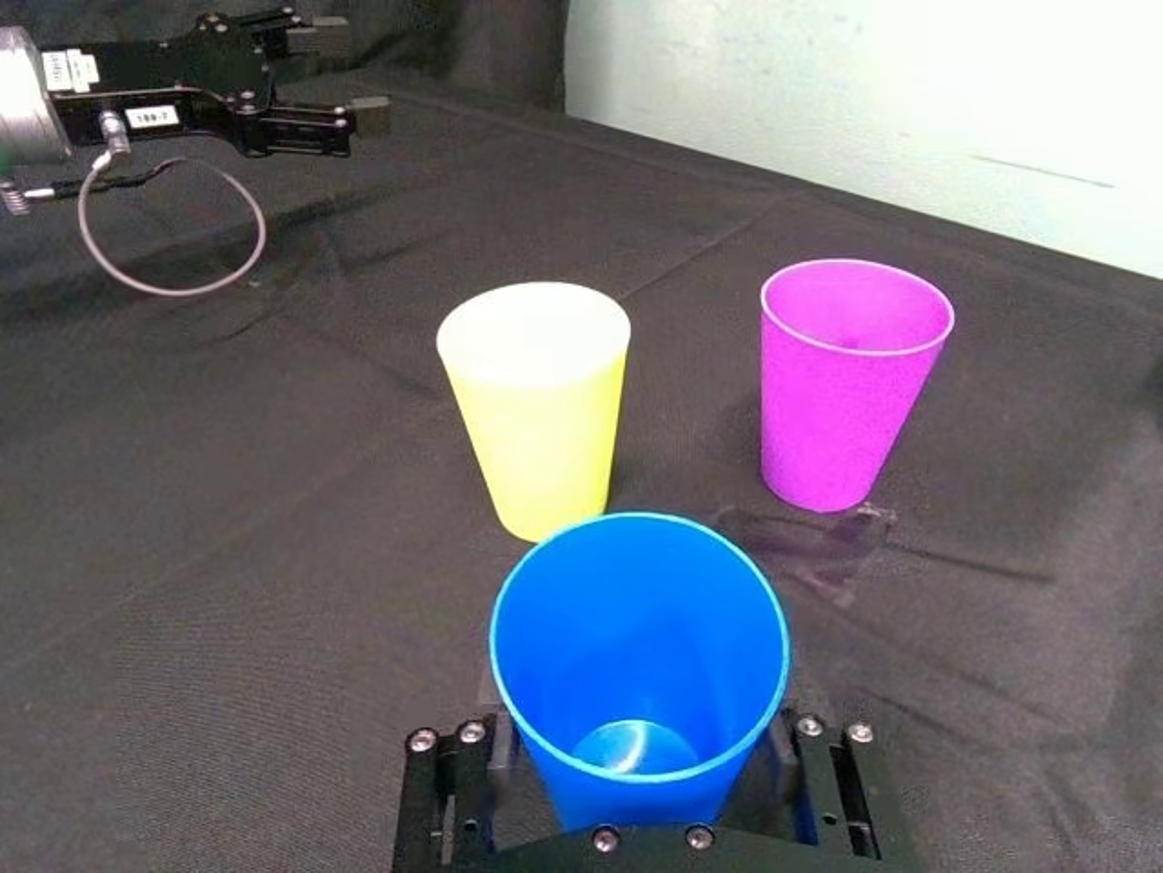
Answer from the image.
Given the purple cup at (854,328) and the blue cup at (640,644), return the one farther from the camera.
the purple cup
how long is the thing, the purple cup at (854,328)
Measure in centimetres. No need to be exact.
9 cm
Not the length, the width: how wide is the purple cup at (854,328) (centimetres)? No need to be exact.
5 cm
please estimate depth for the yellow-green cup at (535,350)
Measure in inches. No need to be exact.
10 in
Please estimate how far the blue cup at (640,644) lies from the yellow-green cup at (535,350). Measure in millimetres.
123 mm
